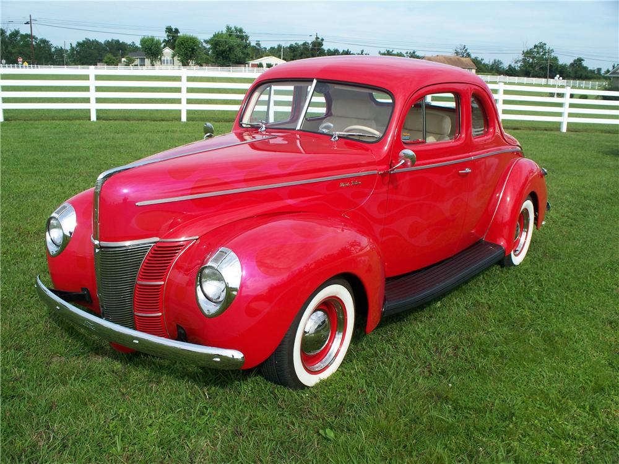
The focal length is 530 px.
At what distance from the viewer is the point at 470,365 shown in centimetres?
351

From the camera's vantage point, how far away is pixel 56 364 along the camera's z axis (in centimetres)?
334

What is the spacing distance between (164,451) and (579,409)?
7.64 ft

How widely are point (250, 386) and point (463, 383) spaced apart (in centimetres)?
131

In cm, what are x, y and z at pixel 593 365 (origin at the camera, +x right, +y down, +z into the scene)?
(188, 89, 353)

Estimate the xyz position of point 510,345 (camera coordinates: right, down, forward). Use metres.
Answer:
(1.42, 0.80, 3.76)

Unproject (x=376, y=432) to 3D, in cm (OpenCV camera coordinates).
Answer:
(36, 106, 282)

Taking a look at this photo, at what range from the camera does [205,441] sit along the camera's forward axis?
2.73m

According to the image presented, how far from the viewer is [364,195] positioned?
11.9 ft

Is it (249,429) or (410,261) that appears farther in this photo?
(410,261)

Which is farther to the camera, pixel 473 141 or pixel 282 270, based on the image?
pixel 473 141

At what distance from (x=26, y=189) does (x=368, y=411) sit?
627 centimetres

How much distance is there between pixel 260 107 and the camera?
15.0ft

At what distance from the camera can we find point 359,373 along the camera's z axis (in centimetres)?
336

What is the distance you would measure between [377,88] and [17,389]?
3.06m

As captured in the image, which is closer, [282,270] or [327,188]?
[282,270]

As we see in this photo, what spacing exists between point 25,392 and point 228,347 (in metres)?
1.31

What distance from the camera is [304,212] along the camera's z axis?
335cm

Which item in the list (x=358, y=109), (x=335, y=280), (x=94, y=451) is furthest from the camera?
(x=358, y=109)

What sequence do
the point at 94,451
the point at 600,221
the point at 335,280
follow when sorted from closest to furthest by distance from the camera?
the point at 94,451 → the point at 335,280 → the point at 600,221

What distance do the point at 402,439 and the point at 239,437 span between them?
2.78ft

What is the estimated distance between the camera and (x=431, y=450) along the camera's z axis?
8.84 feet

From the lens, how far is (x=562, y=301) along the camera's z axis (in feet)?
14.8
